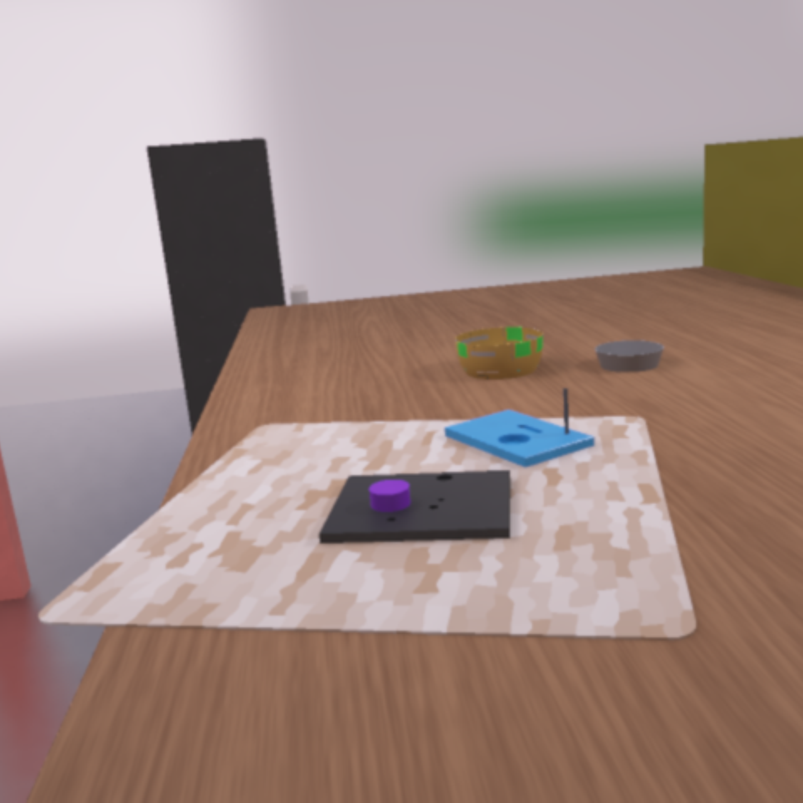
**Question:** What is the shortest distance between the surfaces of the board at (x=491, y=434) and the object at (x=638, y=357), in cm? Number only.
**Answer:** 22.6

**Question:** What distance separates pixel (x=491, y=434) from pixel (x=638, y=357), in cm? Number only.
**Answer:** 31.7

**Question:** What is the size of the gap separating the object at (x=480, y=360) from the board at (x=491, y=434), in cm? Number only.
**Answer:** 17.0

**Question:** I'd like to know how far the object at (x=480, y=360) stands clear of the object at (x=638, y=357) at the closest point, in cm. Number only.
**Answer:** 6.8

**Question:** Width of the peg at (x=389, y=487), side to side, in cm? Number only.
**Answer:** 3.2

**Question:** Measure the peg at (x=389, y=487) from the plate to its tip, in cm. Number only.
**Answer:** 1.5

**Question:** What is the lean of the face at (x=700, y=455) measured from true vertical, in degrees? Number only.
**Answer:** 90

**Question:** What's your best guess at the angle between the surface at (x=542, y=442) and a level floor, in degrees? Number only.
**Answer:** 0

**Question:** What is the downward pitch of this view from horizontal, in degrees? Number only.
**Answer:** 15

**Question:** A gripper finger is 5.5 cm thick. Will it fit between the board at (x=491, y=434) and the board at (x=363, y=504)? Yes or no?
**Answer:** no

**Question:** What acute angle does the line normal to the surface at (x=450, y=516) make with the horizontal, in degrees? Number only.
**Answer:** 90

